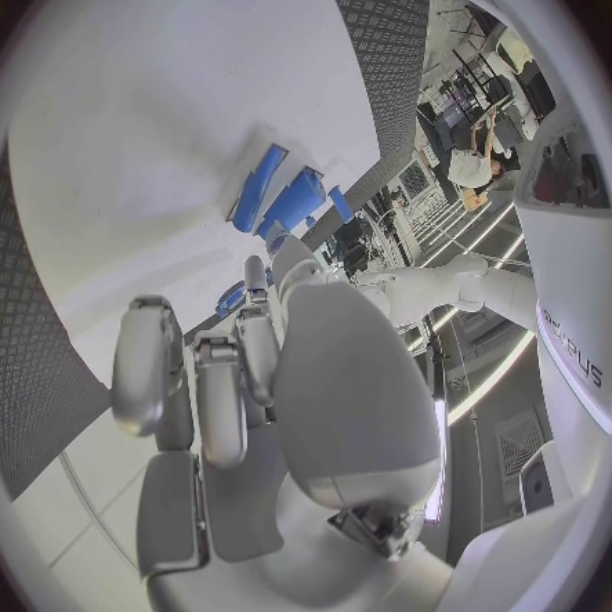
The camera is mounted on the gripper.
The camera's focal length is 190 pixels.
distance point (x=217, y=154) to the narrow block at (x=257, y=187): 31 millimeters.
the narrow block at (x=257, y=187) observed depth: 106 millimeters.
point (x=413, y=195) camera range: 2026 millimeters.
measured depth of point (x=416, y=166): 1924 millimeters.
